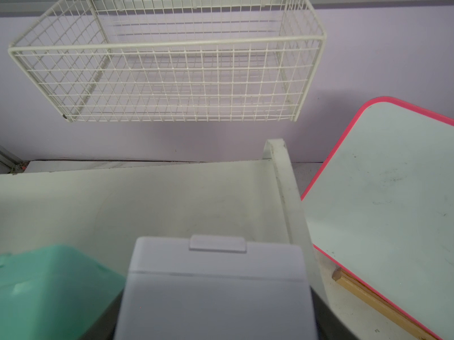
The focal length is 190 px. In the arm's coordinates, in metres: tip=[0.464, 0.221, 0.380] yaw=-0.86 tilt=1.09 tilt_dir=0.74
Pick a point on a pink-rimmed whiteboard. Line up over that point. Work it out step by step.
Pink-rimmed whiteboard: at (395, 197)
Spot straight below the gripper: (217, 281)
Offset right in the picture ≈ 0.245 m
Offset up in the picture ≈ 0.110 m
Picture right, in the arm's axes = (cos(yaw), sin(yaw)) = (cos(-0.86), sin(-0.86)) = (0.652, -0.758)
Picture up, in the arm's axes = (-sin(yaw), cos(yaw)) = (0.758, 0.652)
Move = offset right * picture right + offset up * picture up = 0.245 * (0.652, -0.758) + 0.110 * (0.758, 0.652) = (0.243, -0.114) m
Target = tip + move = (0.464, 0.221) + (0.243, -0.114) = (0.707, 0.107) m
Distance to move = sqrt(0.243^2 + (-0.114)^2) = 0.268 m
Lined up before the move (within 0.02 m)? 0.268 >= 0.02, so no
